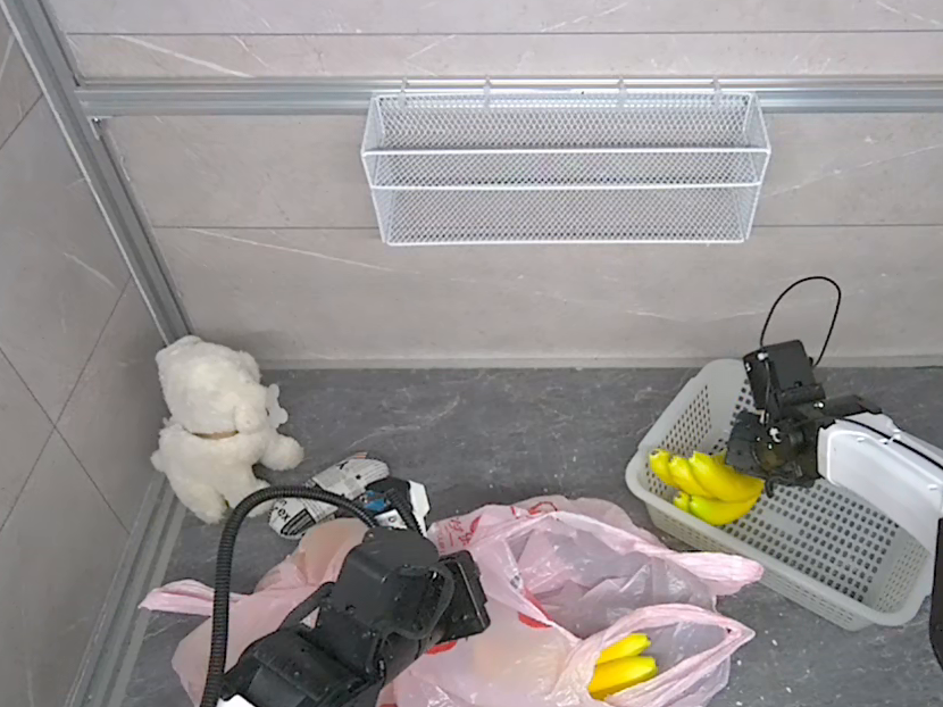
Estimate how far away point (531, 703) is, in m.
0.742
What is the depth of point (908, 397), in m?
1.202
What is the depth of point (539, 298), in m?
1.179
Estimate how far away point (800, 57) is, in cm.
91.8
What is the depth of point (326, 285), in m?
1.166
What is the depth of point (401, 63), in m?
0.922
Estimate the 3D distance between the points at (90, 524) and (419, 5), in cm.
72.1
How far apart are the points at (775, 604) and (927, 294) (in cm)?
51.9
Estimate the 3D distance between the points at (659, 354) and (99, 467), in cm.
77.9
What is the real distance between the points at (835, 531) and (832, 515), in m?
0.026
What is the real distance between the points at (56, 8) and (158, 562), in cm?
63.7
